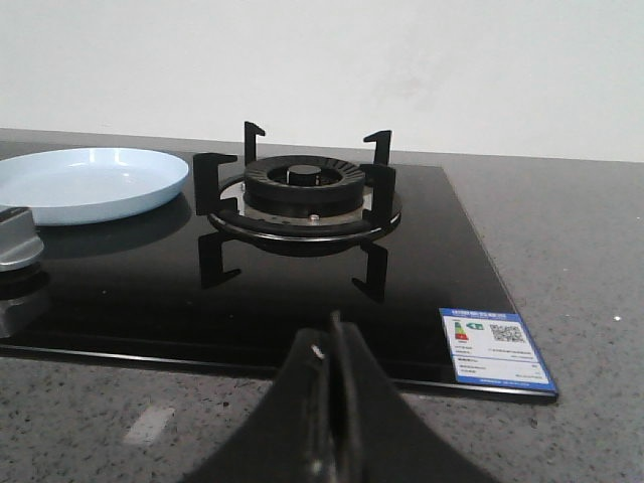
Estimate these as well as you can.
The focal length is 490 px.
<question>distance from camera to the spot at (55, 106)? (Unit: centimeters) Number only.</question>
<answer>72.9</answer>
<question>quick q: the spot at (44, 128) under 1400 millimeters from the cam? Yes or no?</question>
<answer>Yes.</answer>
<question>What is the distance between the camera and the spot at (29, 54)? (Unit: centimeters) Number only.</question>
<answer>70.4</answer>
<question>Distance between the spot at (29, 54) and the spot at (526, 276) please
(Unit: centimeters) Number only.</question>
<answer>71.2</answer>
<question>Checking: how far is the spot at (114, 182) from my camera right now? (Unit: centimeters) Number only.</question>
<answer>50.6</answer>
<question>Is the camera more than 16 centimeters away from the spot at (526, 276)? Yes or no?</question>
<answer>Yes.</answer>
